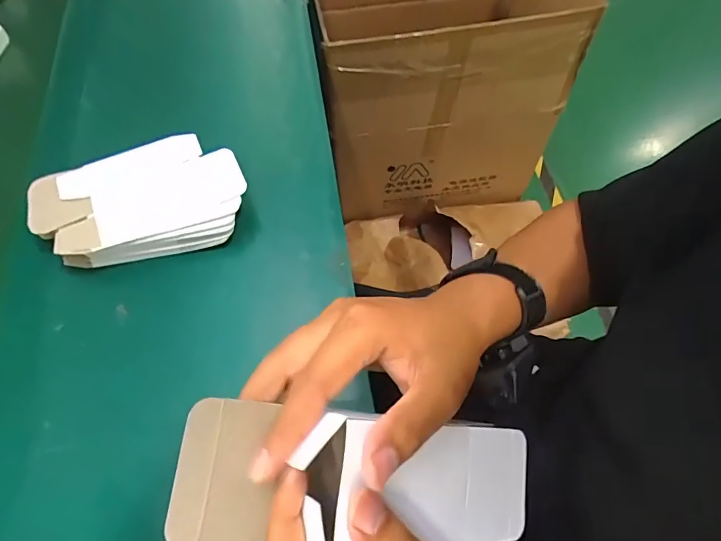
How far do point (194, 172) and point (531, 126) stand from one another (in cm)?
88.4

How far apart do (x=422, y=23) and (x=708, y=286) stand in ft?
4.294

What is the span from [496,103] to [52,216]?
2.812 ft

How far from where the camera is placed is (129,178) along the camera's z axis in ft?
1.493

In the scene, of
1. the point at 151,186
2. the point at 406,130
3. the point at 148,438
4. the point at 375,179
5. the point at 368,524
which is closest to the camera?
the point at 368,524

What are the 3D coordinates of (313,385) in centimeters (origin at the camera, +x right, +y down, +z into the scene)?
(-2.2, 5.4, 21.0)

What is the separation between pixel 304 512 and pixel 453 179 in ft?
3.480

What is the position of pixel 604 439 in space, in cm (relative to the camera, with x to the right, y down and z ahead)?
(14.8, 10.3, 27.4)

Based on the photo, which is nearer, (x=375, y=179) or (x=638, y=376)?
(x=638, y=376)

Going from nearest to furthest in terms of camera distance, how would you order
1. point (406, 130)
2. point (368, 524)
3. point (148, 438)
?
point (368, 524)
point (148, 438)
point (406, 130)

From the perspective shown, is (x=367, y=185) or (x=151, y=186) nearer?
(x=151, y=186)

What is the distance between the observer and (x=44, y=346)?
0.419 m

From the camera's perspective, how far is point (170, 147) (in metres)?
0.472

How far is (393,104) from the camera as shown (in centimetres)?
92.3

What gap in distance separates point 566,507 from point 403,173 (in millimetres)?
933

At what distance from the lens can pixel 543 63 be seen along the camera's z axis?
2.978ft

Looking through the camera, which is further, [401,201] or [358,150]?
[401,201]

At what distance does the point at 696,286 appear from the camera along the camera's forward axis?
0.824ft

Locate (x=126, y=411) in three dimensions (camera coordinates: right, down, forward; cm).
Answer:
(-20.8, 12.5, 40.2)

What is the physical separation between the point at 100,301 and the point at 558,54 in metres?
0.919

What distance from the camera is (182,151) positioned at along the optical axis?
469 mm

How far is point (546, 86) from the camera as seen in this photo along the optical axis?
38.26 inches

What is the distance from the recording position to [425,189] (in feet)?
3.887
